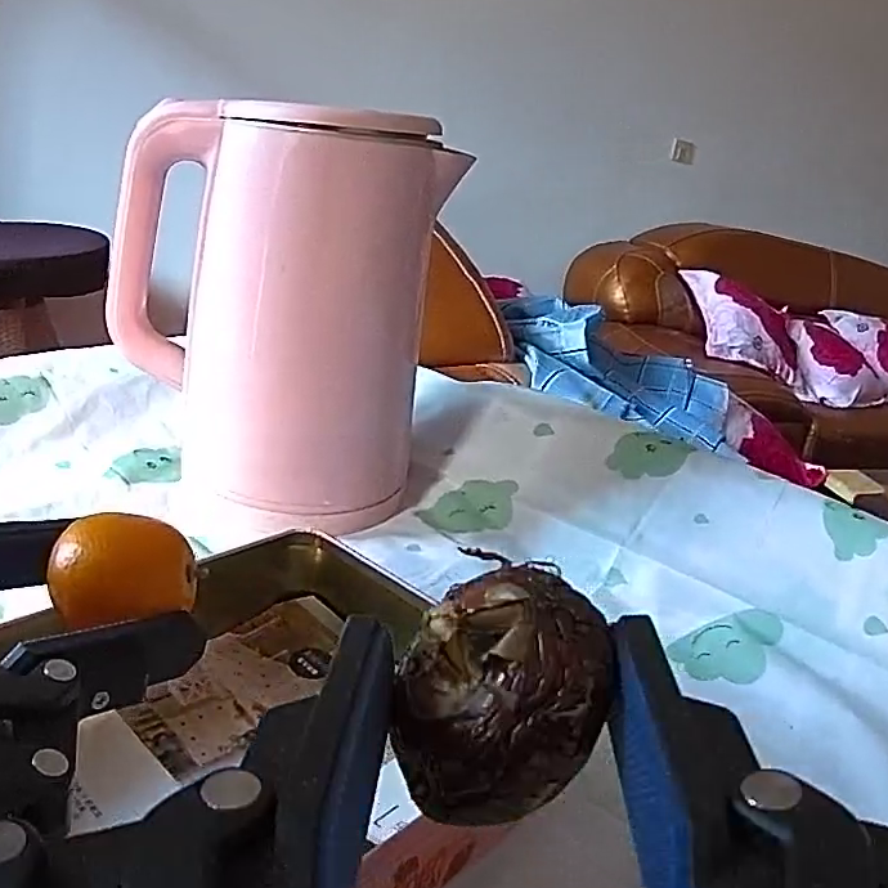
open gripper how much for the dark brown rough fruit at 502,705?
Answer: 3.0 cm
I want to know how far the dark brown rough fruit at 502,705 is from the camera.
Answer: 10.1 cm
